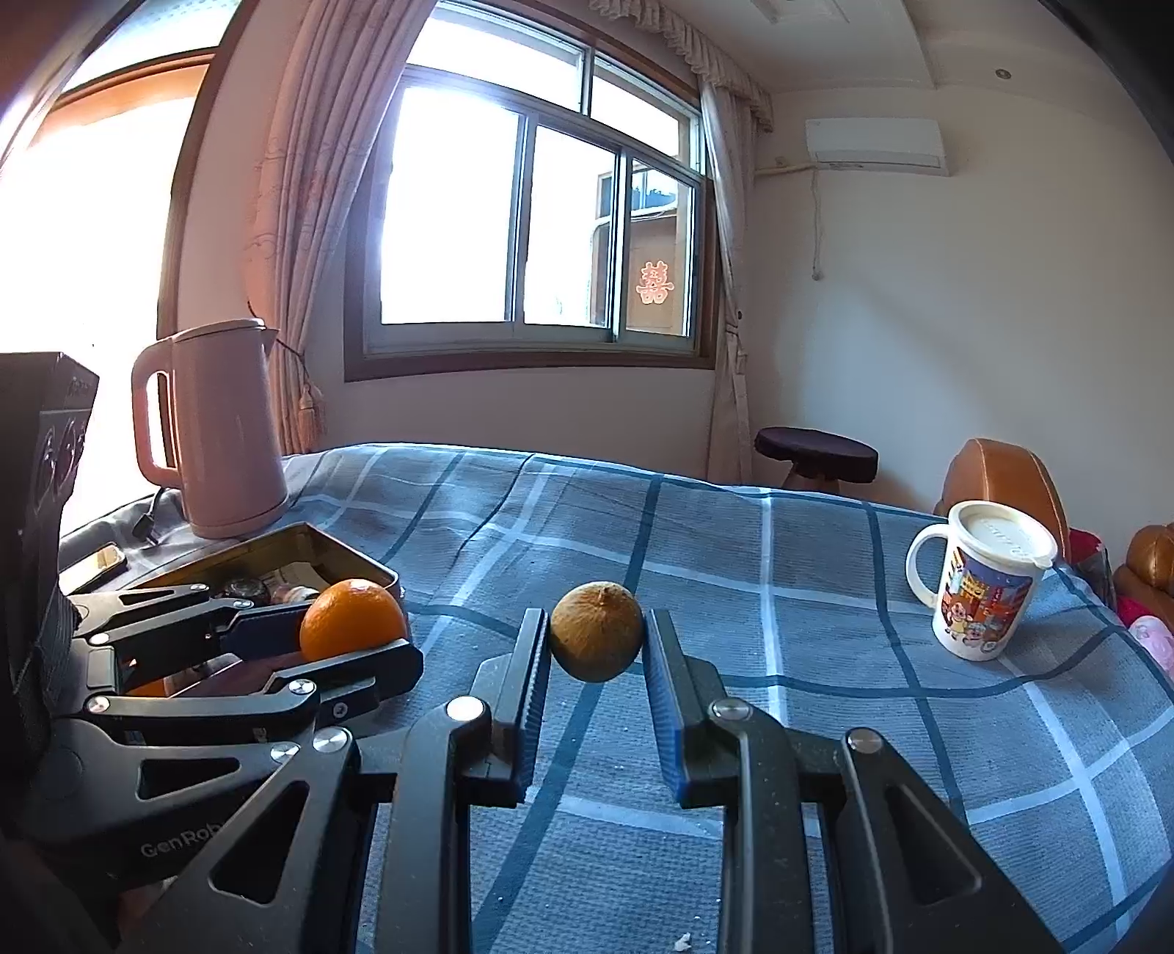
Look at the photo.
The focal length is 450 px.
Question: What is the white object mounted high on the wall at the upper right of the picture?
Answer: It is an air conditioner.

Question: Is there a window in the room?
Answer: Yes, there is a window in the room.

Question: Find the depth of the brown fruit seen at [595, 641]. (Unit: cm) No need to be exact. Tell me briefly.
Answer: The camera is 10 centimeters from the brown fruit seen at [595, 641].

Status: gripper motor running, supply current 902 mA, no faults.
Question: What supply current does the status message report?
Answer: The reported supply current is 902 mA.

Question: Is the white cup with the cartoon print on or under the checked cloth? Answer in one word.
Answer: On

